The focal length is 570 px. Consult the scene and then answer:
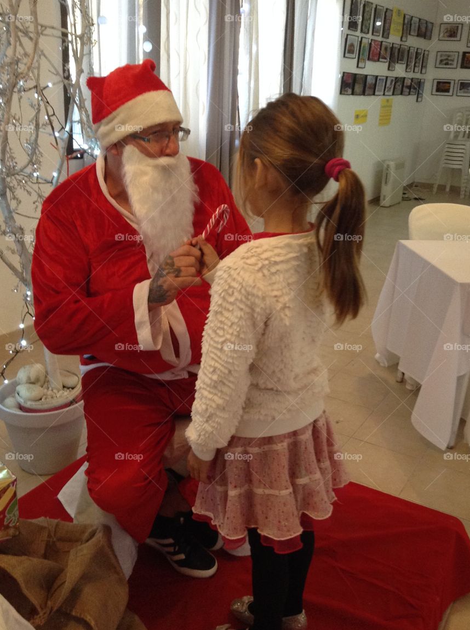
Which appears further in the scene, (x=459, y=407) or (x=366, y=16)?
(x=366, y=16)

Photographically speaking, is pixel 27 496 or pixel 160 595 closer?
pixel 160 595

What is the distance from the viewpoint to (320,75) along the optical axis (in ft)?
18.7

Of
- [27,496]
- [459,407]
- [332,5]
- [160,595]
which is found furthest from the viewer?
[332,5]

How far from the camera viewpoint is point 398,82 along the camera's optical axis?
296 inches

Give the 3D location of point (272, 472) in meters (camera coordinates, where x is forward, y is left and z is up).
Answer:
(1.18, -0.08, -0.32)

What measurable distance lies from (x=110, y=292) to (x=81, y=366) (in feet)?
0.99

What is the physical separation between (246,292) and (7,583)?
2.61 ft

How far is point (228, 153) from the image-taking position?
4.28m

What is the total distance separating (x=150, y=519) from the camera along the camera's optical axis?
1.50 meters

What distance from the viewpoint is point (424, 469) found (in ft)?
7.43

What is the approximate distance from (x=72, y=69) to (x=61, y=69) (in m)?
0.15

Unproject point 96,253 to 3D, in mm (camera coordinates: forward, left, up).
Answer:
(1577, 382, 170)

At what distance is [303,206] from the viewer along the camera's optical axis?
1.14m

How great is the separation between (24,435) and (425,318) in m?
1.63

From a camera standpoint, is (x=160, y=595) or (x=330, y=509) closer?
(x=330, y=509)

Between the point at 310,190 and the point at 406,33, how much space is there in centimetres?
739

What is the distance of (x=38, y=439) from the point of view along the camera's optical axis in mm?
2066

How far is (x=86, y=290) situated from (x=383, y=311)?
170cm

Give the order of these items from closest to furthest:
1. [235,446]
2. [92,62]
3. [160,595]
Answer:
1. [235,446]
2. [160,595]
3. [92,62]

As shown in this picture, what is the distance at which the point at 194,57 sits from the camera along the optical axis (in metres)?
3.79

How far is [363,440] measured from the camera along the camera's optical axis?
2430mm

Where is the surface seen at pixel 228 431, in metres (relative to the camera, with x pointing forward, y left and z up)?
(1.12, 0.01, -0.23)
